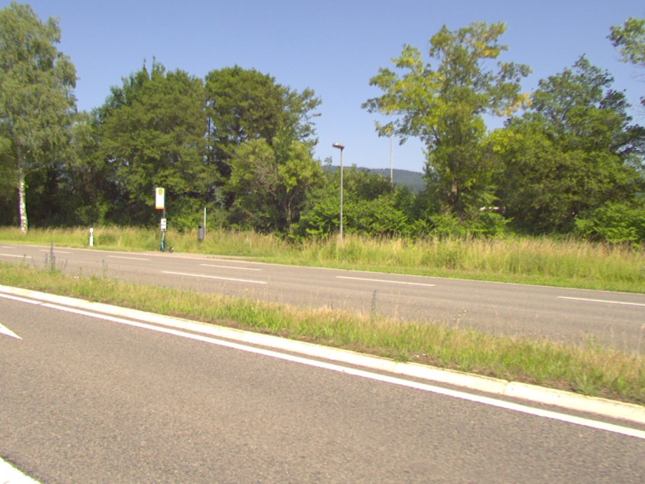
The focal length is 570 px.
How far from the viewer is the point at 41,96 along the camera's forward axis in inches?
1593

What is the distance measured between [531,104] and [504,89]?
204 cm

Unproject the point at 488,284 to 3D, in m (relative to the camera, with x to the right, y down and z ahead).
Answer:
(4.85, 1.19, 17.32)

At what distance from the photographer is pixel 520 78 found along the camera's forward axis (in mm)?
33084

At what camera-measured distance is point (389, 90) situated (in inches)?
1319

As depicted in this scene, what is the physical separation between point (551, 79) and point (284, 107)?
57.3ft

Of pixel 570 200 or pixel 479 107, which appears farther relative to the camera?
pixel 479 107

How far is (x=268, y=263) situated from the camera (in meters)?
23.7

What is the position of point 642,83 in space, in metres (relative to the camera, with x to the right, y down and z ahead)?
(16.43, -7.96, 30.37)

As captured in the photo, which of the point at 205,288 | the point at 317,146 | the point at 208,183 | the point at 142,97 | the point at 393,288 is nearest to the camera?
the point at 205,288

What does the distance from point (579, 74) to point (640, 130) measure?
4.28 m

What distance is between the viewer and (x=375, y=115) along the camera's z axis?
36371 mm

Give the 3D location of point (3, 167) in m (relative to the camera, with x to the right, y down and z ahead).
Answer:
(-24.83, -5.56, 42.05)

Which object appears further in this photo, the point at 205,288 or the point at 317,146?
the point at 317,146

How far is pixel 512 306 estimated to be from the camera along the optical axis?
1153cm

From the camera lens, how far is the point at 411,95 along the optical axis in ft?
100

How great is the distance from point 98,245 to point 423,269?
21033 mm

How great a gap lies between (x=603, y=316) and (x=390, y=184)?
27.6 metres

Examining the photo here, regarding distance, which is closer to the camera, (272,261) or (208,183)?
(272,261)

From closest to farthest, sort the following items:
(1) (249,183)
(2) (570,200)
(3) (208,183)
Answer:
(2) (570,200)
(1) (249,183)
(3) (208,183)

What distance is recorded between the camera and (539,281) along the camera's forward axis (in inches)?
709

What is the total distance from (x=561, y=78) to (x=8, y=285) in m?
29.3

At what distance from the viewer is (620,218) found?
2721cm
